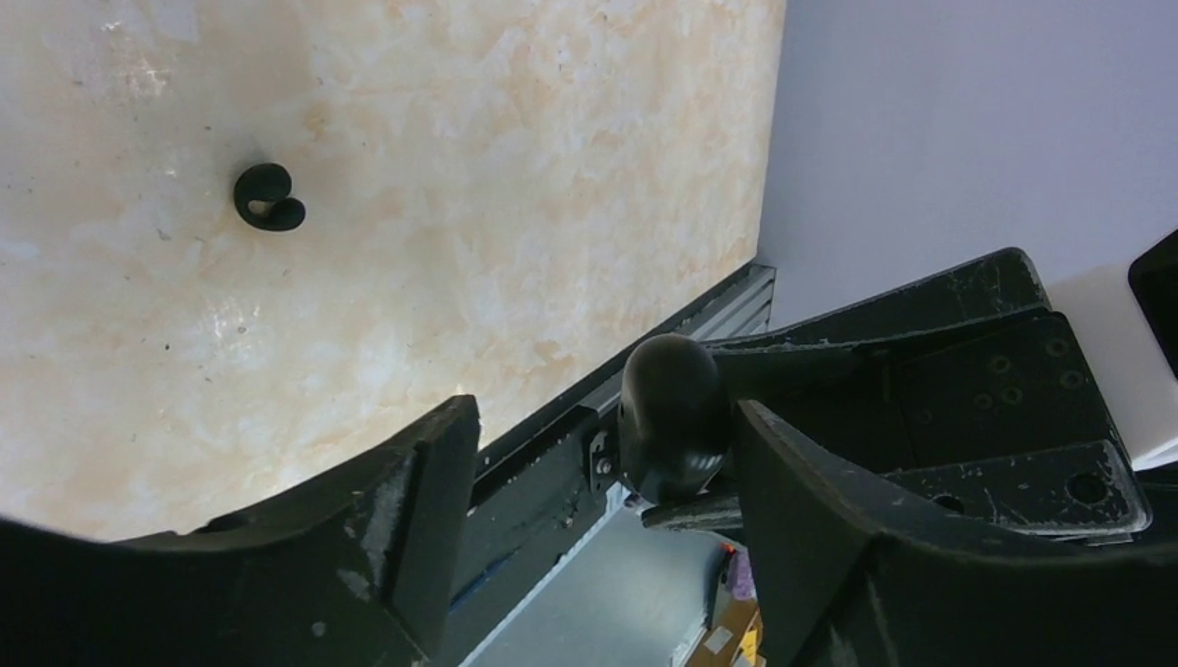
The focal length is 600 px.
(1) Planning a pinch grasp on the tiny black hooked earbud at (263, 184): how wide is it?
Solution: 0.8 inches
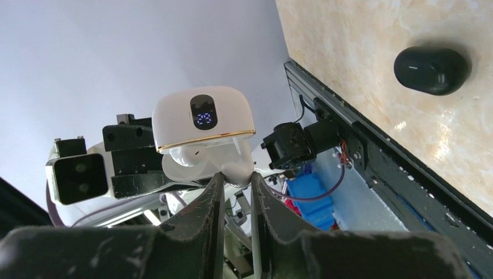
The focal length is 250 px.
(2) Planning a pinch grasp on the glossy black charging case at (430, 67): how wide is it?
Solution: 1.5 inches
